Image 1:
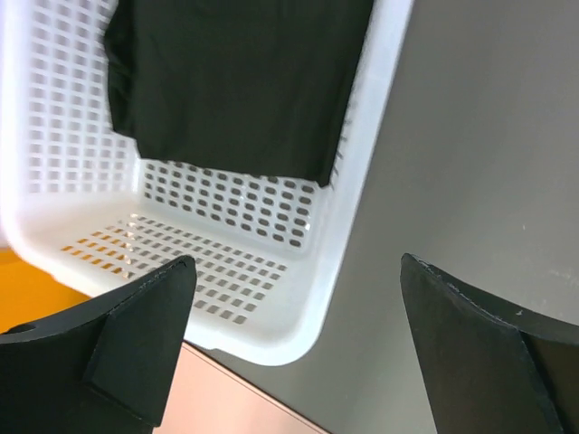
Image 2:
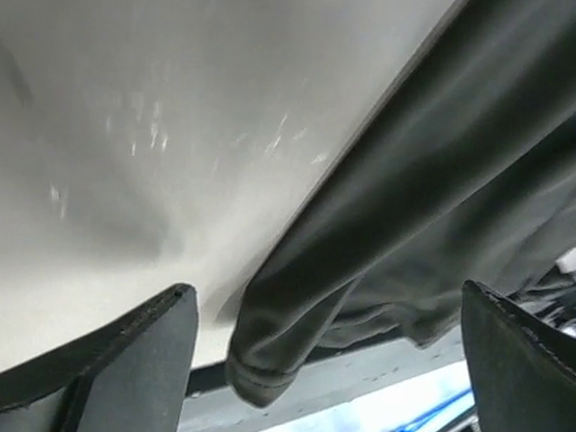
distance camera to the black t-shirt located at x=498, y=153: 14.8 cm.
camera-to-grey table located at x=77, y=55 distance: 9.2 cm.
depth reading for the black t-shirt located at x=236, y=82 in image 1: 27.3 cm.
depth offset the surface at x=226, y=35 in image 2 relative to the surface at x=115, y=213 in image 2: -3.1 cm.
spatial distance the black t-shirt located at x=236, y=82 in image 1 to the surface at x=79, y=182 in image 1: 16.4 cm.
